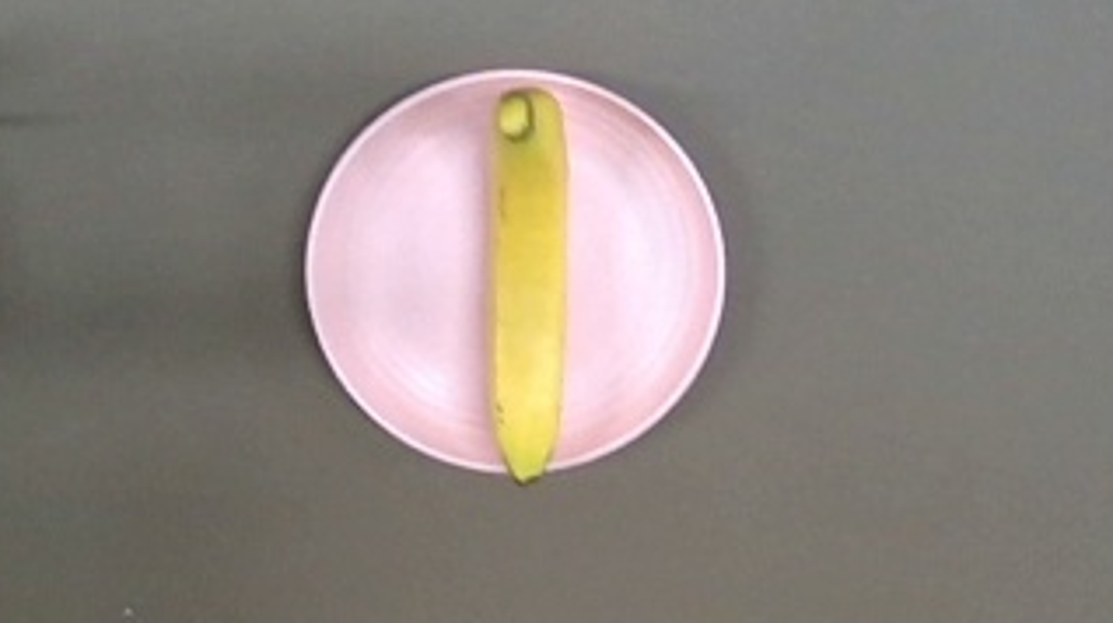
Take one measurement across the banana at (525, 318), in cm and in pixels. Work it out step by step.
Real size ≈ 19.1 cm
Opposite edges: (520, 481), (533, 89)
Apparent size = √((533 - 520)² + (481 - 89)²) = 392 px
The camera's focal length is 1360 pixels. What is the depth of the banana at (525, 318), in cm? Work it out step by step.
Distance from the camera = focal length × real size / apparent size = 1360 × 19.1 / 392 = 66.3 cm
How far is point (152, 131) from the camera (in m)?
0.64
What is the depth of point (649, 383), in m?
0.66
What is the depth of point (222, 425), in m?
0.68
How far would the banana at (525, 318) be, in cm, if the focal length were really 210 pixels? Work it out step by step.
Distance from the camera = focal length × real size / apparent size = 210 × 19.1 / 392 = 10.2 cm
